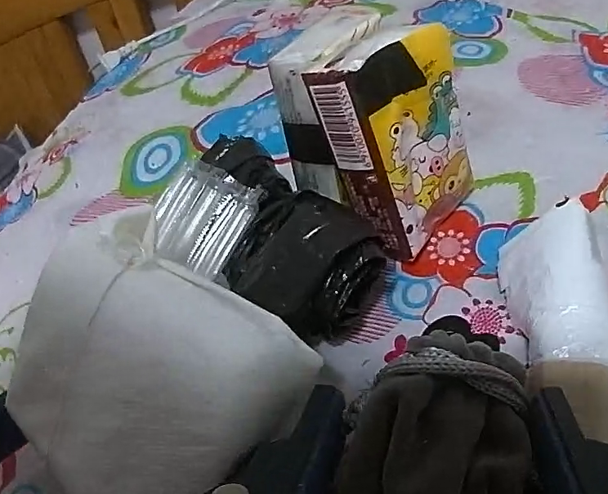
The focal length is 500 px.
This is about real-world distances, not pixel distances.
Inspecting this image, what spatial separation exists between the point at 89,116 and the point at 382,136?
307 millimetres

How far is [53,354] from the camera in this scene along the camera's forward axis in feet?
0.409

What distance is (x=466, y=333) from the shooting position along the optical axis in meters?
0.132

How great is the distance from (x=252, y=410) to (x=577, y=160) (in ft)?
0.571

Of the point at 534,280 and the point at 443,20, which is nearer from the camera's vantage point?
the point at 534,280

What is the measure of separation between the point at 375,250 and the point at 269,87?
19.9cm

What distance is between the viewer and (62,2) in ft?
2.222

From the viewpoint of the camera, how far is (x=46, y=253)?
0.844ft

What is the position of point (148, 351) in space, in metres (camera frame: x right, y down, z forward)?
(-0.040, 0.025, 0.121)

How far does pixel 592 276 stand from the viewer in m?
0.134

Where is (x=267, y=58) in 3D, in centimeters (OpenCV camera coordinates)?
(-3.2, -13.7, 35.3)

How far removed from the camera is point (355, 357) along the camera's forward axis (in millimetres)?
162

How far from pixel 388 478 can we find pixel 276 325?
0.054m

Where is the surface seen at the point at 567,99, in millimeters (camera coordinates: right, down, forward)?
(136, -82, 233)

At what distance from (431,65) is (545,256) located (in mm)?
73

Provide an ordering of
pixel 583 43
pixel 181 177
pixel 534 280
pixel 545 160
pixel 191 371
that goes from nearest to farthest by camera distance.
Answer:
pixel 191 371
pixel 534 280
pixel 181 177
pixel 545 160
pixel 583 43

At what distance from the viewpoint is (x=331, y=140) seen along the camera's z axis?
0.531ft

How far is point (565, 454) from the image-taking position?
0.260 ft

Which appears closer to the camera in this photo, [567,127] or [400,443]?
[400,443]

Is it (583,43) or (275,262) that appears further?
(583,43)

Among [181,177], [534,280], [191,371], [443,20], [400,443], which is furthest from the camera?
[443,20]

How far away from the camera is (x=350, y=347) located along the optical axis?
16.5cm

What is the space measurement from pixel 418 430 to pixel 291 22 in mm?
383
